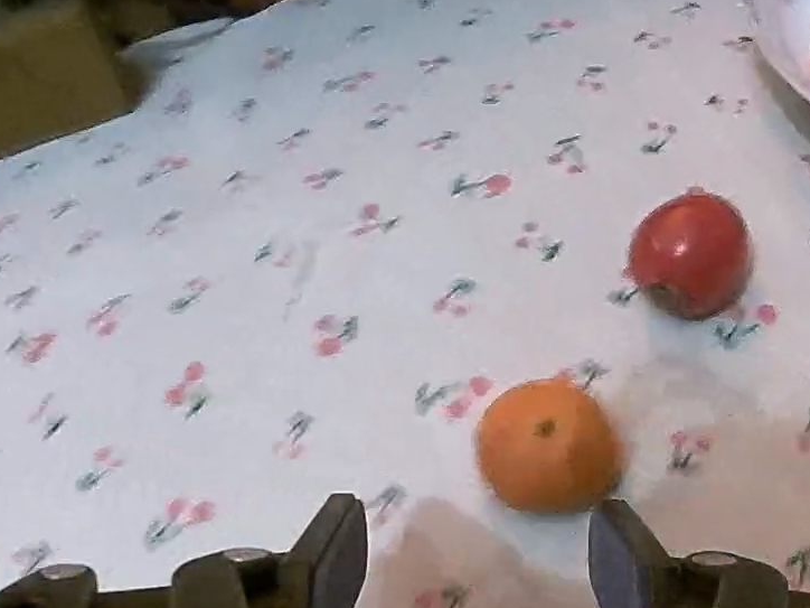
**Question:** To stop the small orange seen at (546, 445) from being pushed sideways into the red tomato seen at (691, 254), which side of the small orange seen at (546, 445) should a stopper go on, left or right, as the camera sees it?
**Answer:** Right.

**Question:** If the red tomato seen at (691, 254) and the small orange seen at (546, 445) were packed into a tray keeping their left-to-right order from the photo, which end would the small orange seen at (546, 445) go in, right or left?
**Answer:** Left.

